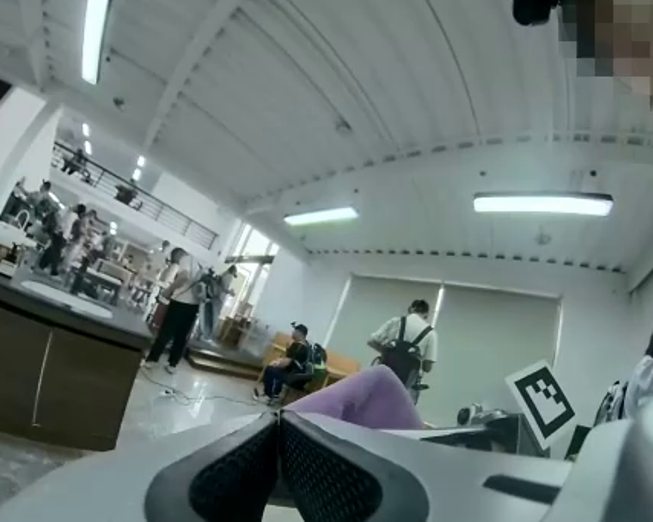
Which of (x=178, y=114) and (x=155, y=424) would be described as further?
(x=178, y=114)

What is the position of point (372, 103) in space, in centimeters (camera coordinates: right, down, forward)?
(42.0, -130.6, 182.5)

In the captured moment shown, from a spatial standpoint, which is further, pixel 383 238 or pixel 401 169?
pixel 383 238

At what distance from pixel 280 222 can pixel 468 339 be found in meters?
3.696

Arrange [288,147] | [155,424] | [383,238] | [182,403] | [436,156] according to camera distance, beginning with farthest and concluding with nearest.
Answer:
1. [383,238]
2. [288,147]
3. [436,156]
4. [182,403]
5. [155,424]

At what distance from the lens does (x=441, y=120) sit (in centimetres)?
176.0

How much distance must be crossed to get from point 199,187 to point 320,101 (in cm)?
249.3

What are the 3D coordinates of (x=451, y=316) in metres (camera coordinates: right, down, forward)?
(1.897, 0.760, 3.332)

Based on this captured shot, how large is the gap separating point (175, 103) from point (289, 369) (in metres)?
3.602

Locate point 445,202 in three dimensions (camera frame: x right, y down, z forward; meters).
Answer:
(1.356, -0.674, 2.612)

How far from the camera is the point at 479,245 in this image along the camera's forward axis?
119.80 inches

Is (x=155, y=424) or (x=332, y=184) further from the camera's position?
(x=332, y=184)

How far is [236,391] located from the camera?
258.2cm

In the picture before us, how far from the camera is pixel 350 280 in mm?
4635

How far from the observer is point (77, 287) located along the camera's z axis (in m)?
0.765

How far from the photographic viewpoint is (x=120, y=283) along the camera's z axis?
226.6 cm

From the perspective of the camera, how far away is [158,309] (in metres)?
2.906

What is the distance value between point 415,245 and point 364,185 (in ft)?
4.915

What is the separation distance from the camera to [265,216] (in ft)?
14.297

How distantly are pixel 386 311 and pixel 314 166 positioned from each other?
2581 millimetres

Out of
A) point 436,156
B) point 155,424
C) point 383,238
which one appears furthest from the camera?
point 383,238

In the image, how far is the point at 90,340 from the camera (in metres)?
0.563

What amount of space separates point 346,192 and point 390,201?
555 mm
